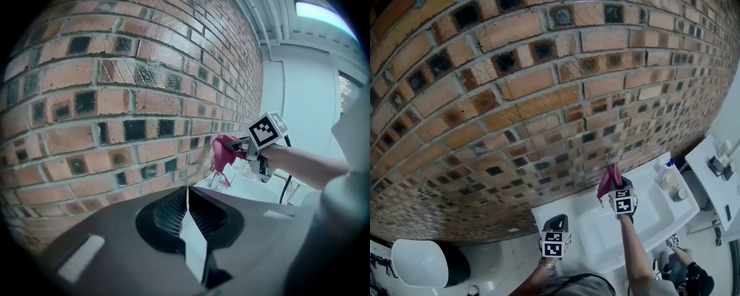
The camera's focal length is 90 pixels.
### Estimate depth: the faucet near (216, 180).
16.7 inches

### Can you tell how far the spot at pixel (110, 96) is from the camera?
4.6 inches

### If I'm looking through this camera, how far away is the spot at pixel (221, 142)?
11.9 inches

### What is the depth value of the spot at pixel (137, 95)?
5.9 inches

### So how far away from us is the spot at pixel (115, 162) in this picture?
6.4 inches

